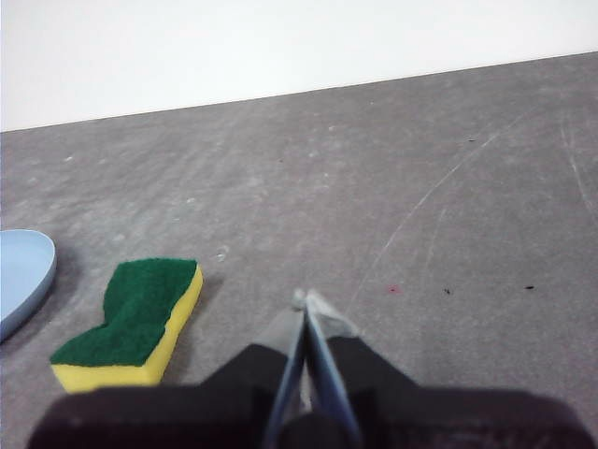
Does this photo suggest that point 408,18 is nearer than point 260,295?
No

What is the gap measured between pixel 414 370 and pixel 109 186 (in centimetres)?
45.7

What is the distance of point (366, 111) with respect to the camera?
61.8 cm

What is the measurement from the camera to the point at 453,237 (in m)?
0.343

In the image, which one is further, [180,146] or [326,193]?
[180,146]

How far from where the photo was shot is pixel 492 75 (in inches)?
25.80

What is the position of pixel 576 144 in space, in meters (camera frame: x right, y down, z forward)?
(0.276, -0.081, 0.433)

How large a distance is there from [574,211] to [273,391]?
1.148 feet

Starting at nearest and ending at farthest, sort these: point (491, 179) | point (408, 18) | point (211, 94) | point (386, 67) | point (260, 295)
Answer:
point (260, 295) < point (491, 179) < point (408, 18) < point (386, 67) < point (211, 94)

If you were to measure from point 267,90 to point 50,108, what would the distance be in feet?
1.454

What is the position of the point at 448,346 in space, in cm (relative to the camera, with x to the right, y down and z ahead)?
(8.7, 7.5, 25.7)

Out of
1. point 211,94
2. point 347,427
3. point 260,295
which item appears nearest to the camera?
point 347,427

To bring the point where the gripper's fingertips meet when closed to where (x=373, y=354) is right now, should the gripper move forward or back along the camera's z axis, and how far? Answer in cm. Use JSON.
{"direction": "back", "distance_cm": 3.1}

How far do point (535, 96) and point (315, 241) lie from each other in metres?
0.389

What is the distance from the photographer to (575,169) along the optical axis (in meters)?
0.394

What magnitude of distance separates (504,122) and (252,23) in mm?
437

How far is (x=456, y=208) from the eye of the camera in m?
0.376

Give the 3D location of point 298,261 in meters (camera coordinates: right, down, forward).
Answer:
(-0.007, 0.032, 0.352)

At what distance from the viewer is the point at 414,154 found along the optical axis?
0.475m

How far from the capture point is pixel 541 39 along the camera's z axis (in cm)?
66.6

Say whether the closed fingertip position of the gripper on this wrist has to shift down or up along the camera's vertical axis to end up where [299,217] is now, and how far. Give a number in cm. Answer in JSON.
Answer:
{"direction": "up", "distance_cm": 3.5}

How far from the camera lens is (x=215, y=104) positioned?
2.589 feet

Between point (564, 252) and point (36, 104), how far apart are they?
931 millimetres

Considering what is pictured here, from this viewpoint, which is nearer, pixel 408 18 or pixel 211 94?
pixel 408 18

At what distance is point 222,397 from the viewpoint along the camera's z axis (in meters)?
0.056

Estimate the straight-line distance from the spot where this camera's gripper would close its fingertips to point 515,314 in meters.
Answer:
0.198

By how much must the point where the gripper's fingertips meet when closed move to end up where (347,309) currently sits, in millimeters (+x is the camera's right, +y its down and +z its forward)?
(28, 31, 174)
